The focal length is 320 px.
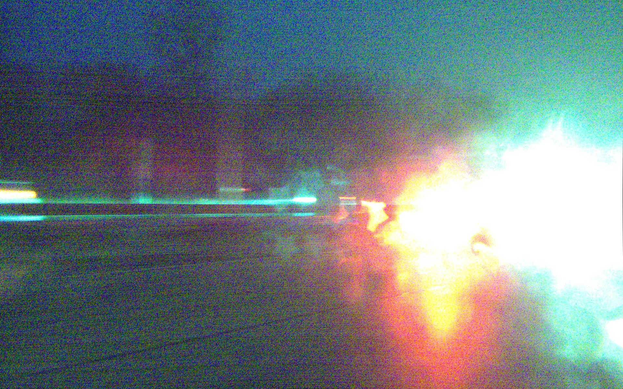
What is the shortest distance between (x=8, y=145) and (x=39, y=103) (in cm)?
675

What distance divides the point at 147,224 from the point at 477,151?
41.2 m

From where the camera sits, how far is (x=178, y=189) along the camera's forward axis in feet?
78.9

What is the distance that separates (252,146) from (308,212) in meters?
21.2

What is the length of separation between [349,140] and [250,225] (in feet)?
107

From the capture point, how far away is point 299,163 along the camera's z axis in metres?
35.4

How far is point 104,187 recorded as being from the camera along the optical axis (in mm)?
22218

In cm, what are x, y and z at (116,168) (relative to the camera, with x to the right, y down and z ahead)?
(-1422, -200, 2304)

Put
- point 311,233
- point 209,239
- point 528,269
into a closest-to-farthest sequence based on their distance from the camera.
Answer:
point 528,269
point 209,239
point 311,233

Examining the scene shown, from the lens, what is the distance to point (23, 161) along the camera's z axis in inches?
818

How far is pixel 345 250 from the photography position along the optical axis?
8.07 meters

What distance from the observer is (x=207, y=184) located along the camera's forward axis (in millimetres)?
27076

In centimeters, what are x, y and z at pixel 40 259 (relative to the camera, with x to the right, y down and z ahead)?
(-558, 123, 651)

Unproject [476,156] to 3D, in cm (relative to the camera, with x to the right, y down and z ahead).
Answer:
(2151, -512, 4214)

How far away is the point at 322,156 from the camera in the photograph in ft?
120

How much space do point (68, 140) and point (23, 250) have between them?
20262 mm

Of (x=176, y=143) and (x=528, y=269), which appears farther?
(x=176, y=143)

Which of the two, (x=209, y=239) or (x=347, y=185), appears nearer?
(x=209, y=239)

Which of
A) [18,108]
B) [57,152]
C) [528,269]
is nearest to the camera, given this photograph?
[528,269]

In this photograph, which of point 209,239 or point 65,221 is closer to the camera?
point 65,221

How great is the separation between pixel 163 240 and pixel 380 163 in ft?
148

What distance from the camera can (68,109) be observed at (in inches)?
1088

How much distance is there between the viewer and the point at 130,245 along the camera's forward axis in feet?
24.2
